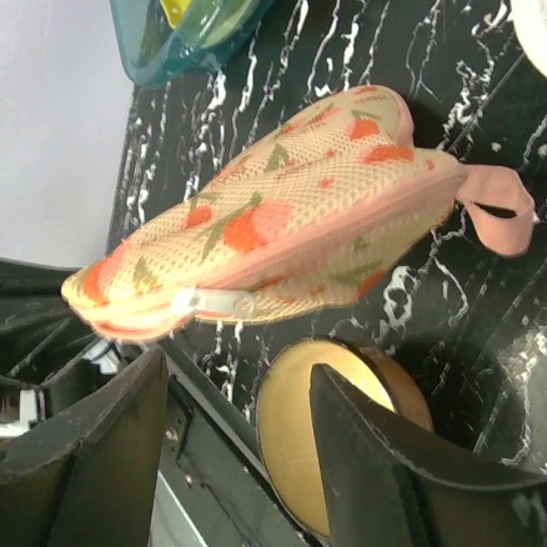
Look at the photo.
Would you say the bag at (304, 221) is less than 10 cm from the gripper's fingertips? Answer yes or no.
yes

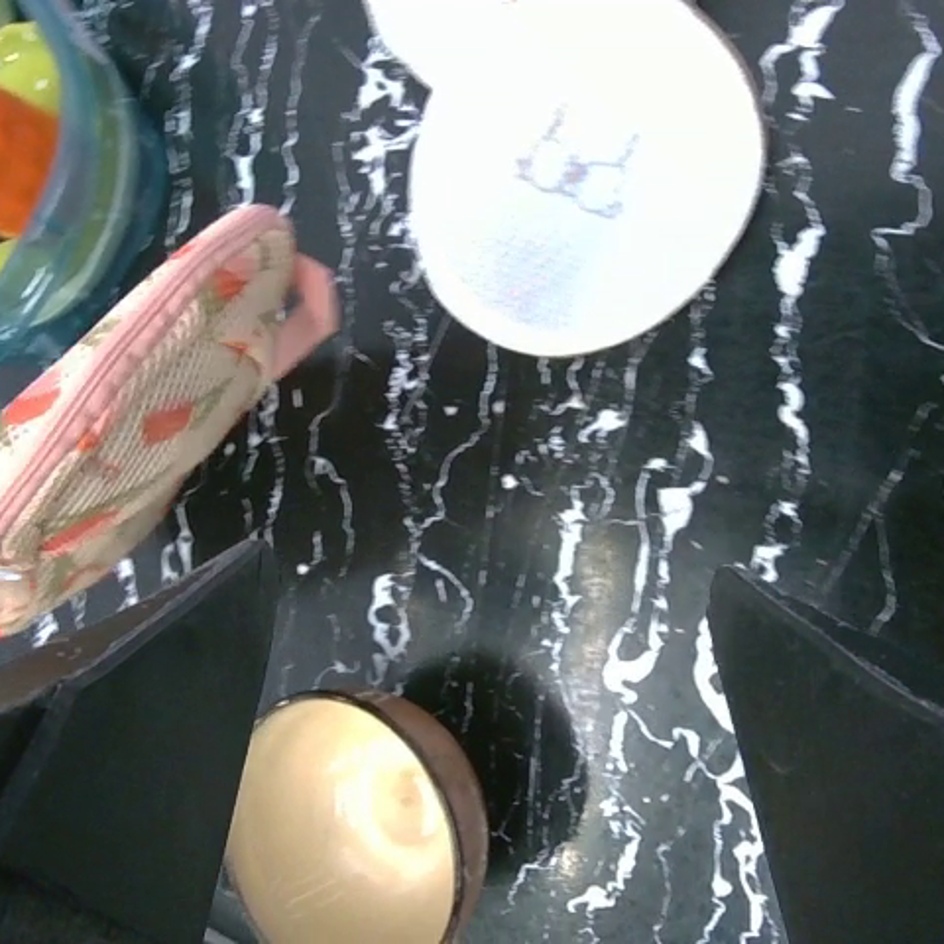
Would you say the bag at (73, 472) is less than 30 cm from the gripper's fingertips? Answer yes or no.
yes

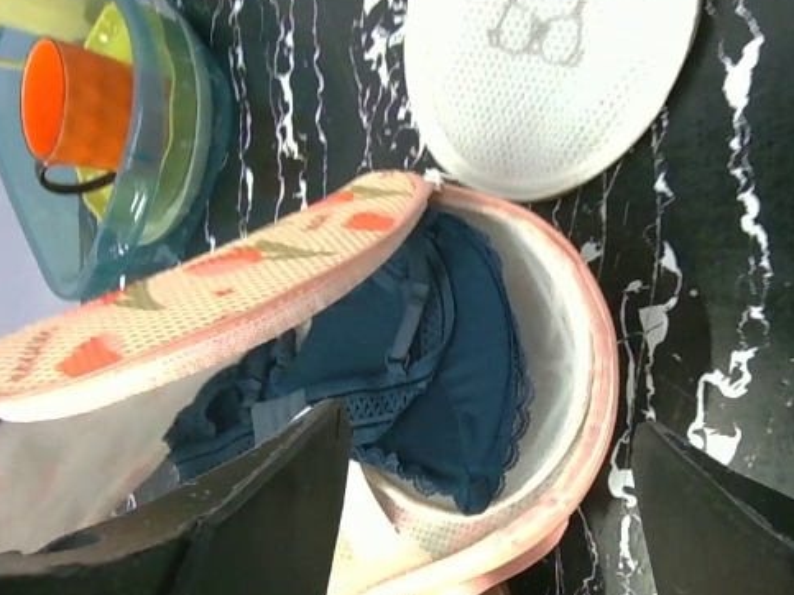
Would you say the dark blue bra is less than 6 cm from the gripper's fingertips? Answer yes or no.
no

